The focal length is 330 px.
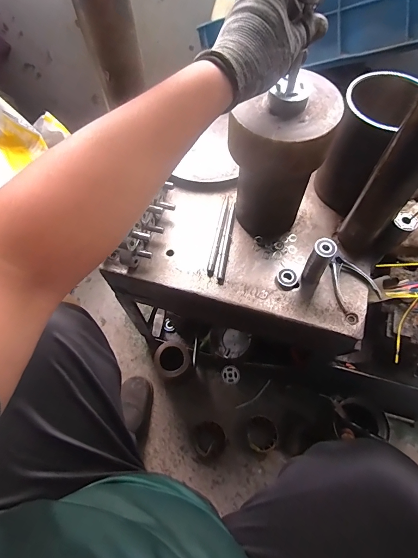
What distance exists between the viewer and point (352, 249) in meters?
0.571

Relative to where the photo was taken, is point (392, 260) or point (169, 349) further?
point (169, 349)

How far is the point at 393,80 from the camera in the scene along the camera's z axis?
501mm

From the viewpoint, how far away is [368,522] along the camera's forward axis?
15.08 inches

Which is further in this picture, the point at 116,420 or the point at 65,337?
the point at 116,420

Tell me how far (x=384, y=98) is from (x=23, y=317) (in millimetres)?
591

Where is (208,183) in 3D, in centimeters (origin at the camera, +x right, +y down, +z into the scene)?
(-0.2, -18.6, 63.8)

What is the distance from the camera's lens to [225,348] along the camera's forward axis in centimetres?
91.8

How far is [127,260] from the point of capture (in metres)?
0.541

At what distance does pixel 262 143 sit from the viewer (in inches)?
16.09

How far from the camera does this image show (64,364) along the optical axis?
45.5 cm

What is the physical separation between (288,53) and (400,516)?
0.516 m

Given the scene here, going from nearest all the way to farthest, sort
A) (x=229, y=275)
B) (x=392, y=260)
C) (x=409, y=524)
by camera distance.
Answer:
1. (x=409, y=524)
2. (x=229, y=275)
3. (x=392, y=260)

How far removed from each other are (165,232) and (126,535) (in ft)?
1.452

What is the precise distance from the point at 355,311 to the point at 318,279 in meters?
0.077

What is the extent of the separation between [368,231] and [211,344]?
528mm

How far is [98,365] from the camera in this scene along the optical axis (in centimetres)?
50.6

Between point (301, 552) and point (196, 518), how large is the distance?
0.136m

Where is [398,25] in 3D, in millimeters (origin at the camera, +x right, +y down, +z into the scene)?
(310, -413, 531)

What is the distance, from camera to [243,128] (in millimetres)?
414

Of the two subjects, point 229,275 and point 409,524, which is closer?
point 409,524

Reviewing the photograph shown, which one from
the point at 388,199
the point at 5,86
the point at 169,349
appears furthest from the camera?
the point at 5,86

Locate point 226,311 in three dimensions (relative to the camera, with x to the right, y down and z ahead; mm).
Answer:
(48, 93, 916)
